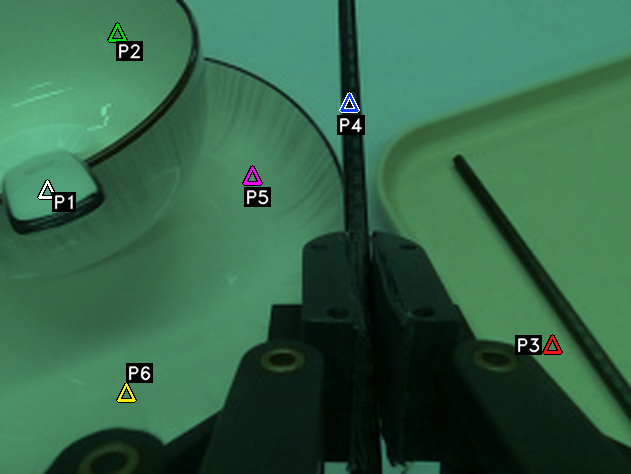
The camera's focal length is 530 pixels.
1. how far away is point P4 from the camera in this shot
13.1 centimetres or so.
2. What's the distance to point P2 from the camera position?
About 18.7 centimetres from the camera.
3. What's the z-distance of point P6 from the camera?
16.0 centimetres, roughly.
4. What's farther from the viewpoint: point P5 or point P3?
The farther one is point P5.
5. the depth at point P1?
The depth is 10.0 centimetres.
